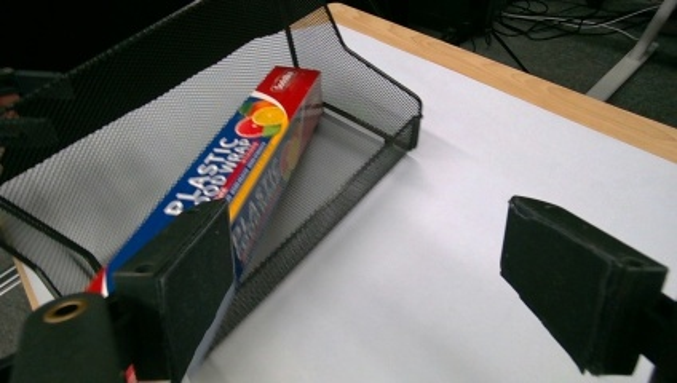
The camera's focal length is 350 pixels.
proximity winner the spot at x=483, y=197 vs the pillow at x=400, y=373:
not in frame
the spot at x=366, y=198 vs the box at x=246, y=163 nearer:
the box at x=246, y=163
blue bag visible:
no
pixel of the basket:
x=368, y=75
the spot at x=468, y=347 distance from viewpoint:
10.1 inches
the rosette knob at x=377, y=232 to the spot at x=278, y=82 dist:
no rosette knob visible
